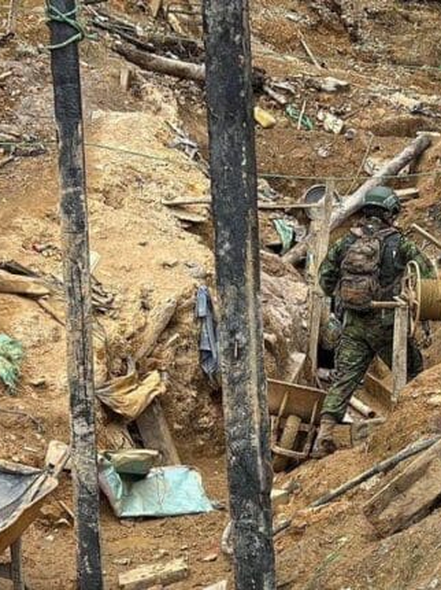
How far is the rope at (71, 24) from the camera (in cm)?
512.5
